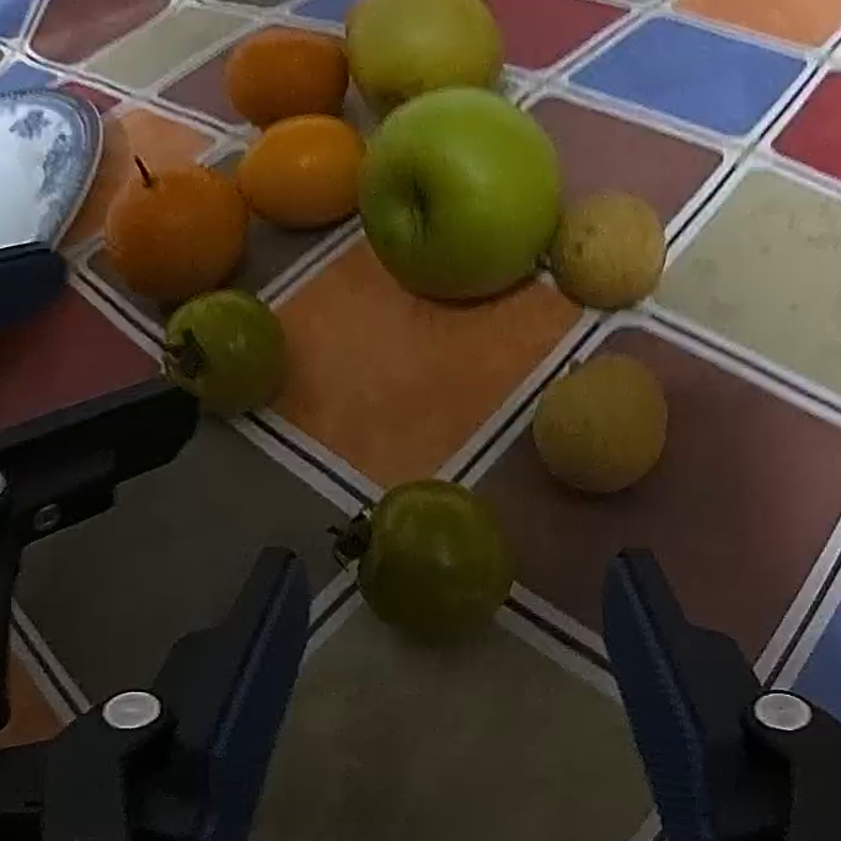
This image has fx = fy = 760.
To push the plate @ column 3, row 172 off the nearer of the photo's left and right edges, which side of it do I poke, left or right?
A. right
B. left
A. right
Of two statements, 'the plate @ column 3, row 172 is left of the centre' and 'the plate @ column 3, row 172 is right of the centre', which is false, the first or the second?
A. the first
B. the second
B. the second
